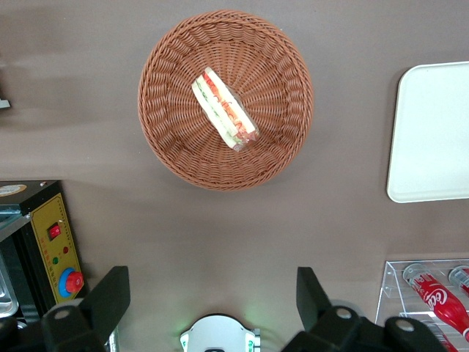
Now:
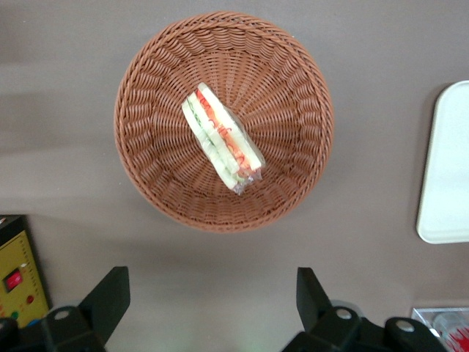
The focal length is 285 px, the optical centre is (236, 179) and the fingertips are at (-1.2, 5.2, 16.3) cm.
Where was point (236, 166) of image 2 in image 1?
[235, 129]
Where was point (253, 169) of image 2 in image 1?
[249, 132]
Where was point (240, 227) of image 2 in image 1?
[239, 186]
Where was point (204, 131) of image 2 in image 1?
[210, 105]
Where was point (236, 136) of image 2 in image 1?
[235, 108]
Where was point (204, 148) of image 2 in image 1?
[210, 118]
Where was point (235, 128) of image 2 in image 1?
[234, 102]
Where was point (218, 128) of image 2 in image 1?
[221, 102]
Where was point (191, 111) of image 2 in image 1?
[199, 90]
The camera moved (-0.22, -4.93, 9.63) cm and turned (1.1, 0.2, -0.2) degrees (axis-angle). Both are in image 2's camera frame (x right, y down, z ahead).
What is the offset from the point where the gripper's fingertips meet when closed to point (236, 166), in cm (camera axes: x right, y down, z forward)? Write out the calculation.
In image 1: (235, 129)
Lens distortion: small
Without the rotation = (235, 129) rotated by (-1.1, -0.2, 0.2) degrees = (234, 135)
Disparity in y = 135 − 166 = -31 px
Pixels from centre = 135 − 179 = -44 px
Depth = (focal length × move down − pixels from centre × move ahead) / disparity = (285 × (-4.93) − (-44) × 9.63) / (-31) = (-1405.05 − (-423.72)) / (-31) = -981.33 / (-31) = 31.7 cm
Right of the camera = (x − centre x) × depth / focal length = (236 − 236) × 31.7 / 285 = 0.0 cm
Down from the camera = (y − centre y) × depth / focal length = (166 − 179) × 31.7 / 285 = -1.4 cm
Offset = (right, down, depth) − fingertips = (0.0, -1.4, 31.7) − (-1.2, 5.2, 16.3) = (1.2, -6.6, 15.4) cm
If I closed now, would that point be between the fingertips? no
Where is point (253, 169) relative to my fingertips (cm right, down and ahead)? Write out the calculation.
In image 1: (249, 132)
Lens distortion: small
Without the rotation = (249, 132) rotated by (-1.1, -0.2, 0.2) degrees = (248, 138)
Disparity in y = 138 − 169 = -31 px
Pixels from centre = 138 − 179 = -41 px
Depth = (focal length × move down − pixels from centre × move ahead) / disparity = (285 × (-4.93) − (-41) × 9.63) / (-31) = (-1405.05 − (-394.83)) / (-31) = -1010.22 / (-31) = 32.6 cm
Right of the camera = (x − centre x) × depth / focal length = (253 − 236) × 32.6 / 285 = 1.9 cm
Down from the camera = (y − centre y) × depth / focal length = (169 − 179) × 32.6 / 285 = -1.1 cm
Offset = (right, down, depth) − fingertips = (1.9, -1.1, 32.6) − (-1.2, 5.2, 16.3) = (3.1, -6.3, 16.3) cm
If I closed now, would that point be between the fingertips? no
